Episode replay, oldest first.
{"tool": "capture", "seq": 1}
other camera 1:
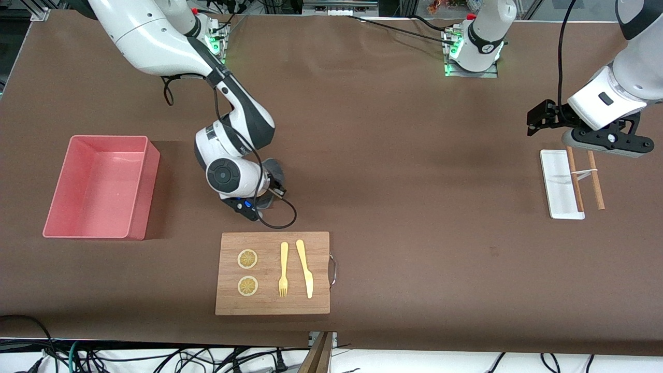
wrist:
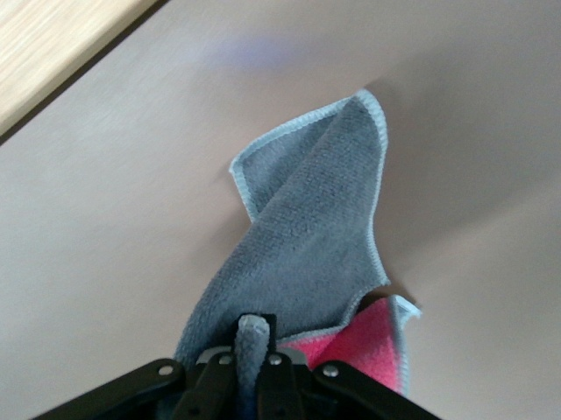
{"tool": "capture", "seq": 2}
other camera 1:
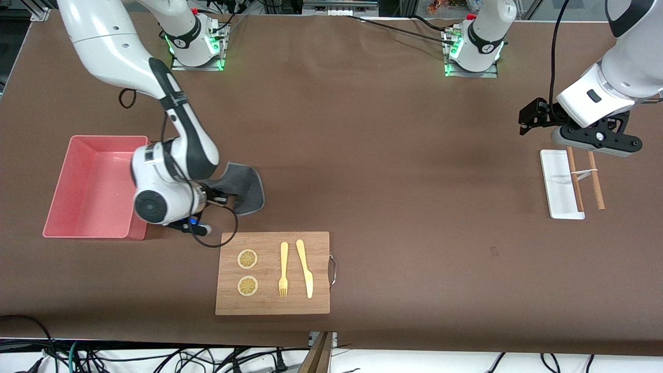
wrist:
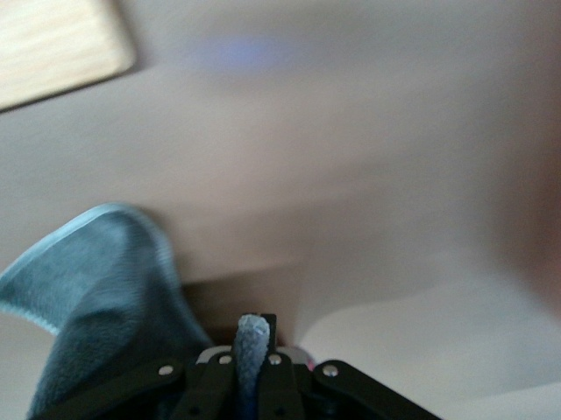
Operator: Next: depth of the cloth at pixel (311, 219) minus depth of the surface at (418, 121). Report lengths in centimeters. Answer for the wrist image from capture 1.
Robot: -2.5 centimetres
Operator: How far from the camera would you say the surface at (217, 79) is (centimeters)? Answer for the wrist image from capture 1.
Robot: 16.7 centimetres
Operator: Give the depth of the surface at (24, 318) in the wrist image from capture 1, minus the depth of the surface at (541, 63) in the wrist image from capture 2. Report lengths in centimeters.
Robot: 5.6 centimetres
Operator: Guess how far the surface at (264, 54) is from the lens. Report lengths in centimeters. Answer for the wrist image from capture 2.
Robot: 15.1 centimetres
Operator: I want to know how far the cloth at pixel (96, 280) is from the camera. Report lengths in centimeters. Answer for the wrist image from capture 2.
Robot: 17.5 centimetres
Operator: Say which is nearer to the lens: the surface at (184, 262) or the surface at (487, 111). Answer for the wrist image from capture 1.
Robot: the surface at (487, 111)
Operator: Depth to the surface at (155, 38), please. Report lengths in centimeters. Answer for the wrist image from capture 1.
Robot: 15.9 centimetres
